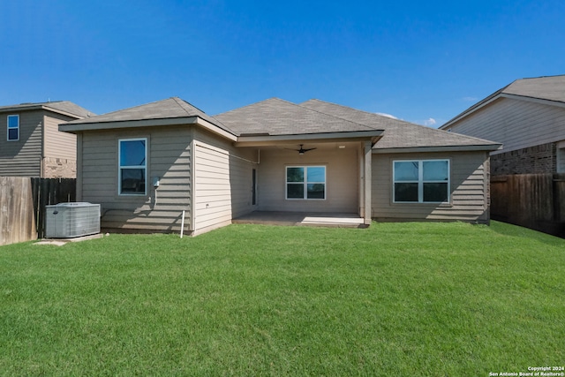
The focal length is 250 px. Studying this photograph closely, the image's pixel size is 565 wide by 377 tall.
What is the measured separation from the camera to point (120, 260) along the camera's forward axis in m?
4.33

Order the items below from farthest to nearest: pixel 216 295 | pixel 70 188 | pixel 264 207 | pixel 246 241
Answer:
1. pixel 264 207
2. pixel 70 188
3. pixel 246 241
4. pixel 216 295

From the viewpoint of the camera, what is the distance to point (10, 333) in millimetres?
2203

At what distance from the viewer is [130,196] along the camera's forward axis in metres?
6.59

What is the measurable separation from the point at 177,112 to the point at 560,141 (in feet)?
42.5

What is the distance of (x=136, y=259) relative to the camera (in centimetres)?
440

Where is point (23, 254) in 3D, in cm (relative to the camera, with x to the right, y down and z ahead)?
(-486, 124, 465)

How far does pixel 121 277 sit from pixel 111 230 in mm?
4074

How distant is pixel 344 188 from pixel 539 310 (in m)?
7.83

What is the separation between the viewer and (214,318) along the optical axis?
8.03 feet

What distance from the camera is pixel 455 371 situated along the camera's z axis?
177cm

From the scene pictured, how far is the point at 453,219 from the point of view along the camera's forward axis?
334 inches

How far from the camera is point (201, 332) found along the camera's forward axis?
7.28 ft

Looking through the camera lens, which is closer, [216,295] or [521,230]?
[216,295]

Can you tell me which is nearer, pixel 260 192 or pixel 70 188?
pixel 70 188

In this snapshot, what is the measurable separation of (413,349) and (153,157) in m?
6.64

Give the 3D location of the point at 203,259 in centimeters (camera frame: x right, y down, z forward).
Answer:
(-141, 126, 443)

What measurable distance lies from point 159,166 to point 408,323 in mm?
6280

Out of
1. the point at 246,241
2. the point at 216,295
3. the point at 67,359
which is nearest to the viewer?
the point at 67,359

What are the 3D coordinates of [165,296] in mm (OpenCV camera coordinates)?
(-1385, 1275, 2932)

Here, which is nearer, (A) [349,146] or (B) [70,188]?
(B) [70,188]

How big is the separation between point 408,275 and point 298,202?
23.6 feet

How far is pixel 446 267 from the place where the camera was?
4.02 metres
